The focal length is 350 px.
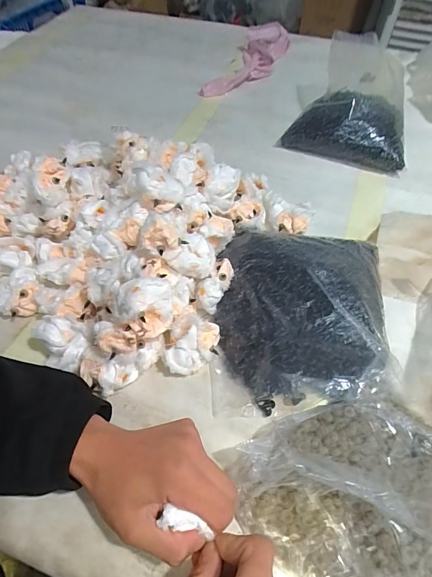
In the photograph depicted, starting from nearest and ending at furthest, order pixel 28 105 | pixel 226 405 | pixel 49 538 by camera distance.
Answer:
pixel 49 538, pixel 226 405, pixel 28 105

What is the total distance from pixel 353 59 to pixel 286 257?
0.520m

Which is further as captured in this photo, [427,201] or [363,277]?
[427,201]

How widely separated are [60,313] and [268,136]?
0.457 meters

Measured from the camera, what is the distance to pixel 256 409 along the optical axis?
0.344 m

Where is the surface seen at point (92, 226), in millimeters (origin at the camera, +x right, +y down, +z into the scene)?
(-146, -74, 421)

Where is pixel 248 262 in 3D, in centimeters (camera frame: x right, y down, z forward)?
(3.8, -3.1, 41.4)

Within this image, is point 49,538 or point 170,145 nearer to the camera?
point 49,538

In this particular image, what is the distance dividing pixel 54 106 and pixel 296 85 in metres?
0.494

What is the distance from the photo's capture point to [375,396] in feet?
1.076

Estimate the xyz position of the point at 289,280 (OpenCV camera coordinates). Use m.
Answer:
(0.080, -0.008, 0.390)

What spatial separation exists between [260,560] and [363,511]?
118mm

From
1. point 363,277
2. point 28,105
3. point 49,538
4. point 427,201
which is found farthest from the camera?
point 28,105

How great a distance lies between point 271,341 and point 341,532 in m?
0.168

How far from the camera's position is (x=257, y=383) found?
1.161 feet

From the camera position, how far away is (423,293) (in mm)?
441

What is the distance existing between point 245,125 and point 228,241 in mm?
315

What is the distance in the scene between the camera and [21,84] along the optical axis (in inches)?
26.87

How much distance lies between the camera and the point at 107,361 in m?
0.333

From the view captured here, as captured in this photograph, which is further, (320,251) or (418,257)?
(418,257)

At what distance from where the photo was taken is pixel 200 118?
67.5cm

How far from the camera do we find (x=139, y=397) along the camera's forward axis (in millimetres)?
348

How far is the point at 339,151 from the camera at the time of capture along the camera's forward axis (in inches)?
22.50
